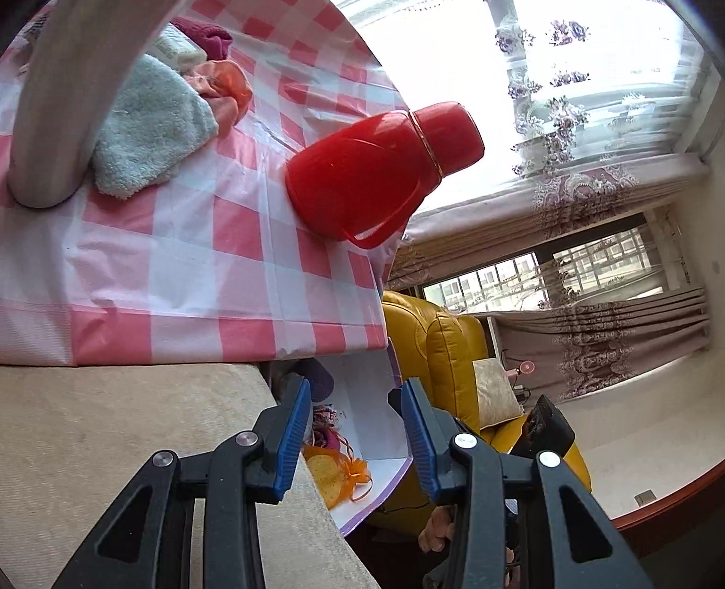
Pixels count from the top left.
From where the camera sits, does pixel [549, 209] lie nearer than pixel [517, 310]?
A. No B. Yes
B.

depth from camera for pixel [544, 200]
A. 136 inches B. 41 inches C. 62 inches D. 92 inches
B.

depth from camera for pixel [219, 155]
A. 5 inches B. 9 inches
B.

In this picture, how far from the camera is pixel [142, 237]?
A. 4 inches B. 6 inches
B.

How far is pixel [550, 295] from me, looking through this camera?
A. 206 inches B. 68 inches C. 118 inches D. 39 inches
B.

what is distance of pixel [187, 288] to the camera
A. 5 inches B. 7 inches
B.

